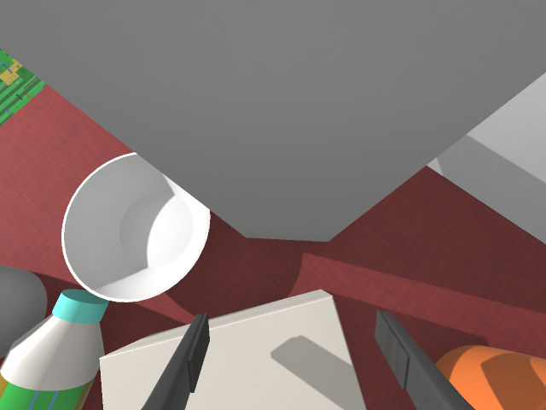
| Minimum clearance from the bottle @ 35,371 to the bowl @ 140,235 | 7 mm |
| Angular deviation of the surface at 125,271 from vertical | 41° |
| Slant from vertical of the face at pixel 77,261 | 23° |
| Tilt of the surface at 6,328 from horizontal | 85° |
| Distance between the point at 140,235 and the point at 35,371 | 99 mm |
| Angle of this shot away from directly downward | 15° |
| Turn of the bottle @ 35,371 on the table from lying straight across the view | 71° |
